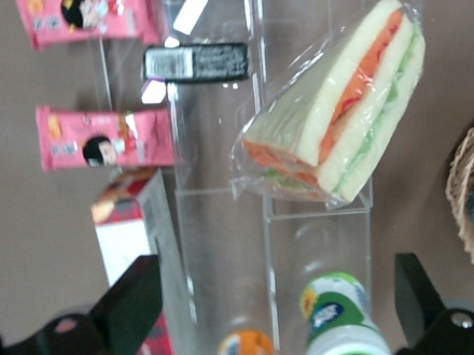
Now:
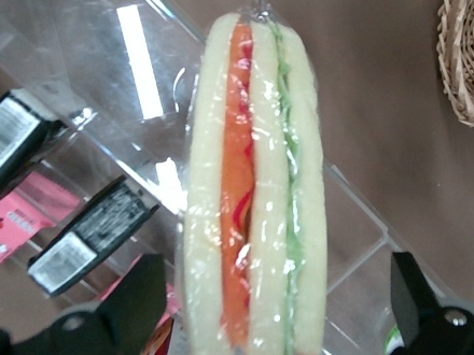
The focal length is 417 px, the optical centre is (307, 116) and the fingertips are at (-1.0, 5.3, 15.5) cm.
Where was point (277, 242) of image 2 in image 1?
[365, 128]
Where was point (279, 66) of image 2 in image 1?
[407, 50]
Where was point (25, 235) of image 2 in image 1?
[125, 32]
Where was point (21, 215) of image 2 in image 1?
[133, 17]
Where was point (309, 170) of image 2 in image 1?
[397, 110]
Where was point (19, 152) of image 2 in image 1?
out of view
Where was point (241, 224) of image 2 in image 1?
[343, 110]
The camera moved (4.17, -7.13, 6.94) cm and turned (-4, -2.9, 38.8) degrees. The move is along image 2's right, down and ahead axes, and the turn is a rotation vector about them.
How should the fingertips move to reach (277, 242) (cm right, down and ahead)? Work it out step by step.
Same point in image 1: (365, 128)
Lens distortion: small
With the camera's turn undone = (365, 128) rotated by (4, 2.9, -38.8) degrees = (370, 55)
Parallax in y = 55 − 242 = -187 px
Pixels from centre = 55 − 116 = -61 px
Depth = (focal length × move down − pixels from centre × move ahead) / parallax = (417 × (-7.13) − (-61) × 6.94) / (-187) = (-2973.21 − (-423.34)) / (-187) = -2549.87 / (-187) = 13.6 cm
Right of the camera = (x − centre x) × depth / focal length = (277 − 307) × 13.6 / 417 = -1.0 cm
Down from the camera = (y − centre y) × depth / focal length = (242 − 116) × 13.6 / 417 = 4.1 cm
From the fingertips = (right, down, depth) − fingertips = (-1.0, 4.1, 13.6) − (-1.0, 5.3, 15.5) = (0.0, -1.2, -1.9) cm
Is that point where the fingertips would close? maybe
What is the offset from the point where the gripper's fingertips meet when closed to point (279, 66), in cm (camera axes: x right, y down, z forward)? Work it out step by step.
Same point in image 1: (407, 50)
Lens distortion: small
With the camera's turn undone = (407, 50) rotated by (4, 2.9, -38.8) degrees = (355, -36)
Parallax in y = -36 − 66 = -102 px
Pixels from centre = -36 − 116 = -152 px
Depth = (focal length × move down − pixels from centre × move ahead) / parallax = (417 × (-7.13) − (-152) × 6.94) / (-102) = (-2973.21 − (-1054.88)) / (-102) = -1918.33 / (-102) = 18.8 cm
Right of the camera = (x − centre x) × depth / focal length = (279 − 307) × 18.8 / 417 = -1.3 cm
Down from the camera = (y − centre y) × depth / focal length = (66 − 116) × 18.8 / 417 = -2.3 cm
From the fingertips = (right, down, depth) − fingertips = (-1.3, -2.3, 18.8) − (-1.0, 5.3, 15.5) = (-0.3, -7.6, 3.3) cm
Is that point where the fingertips would close? no
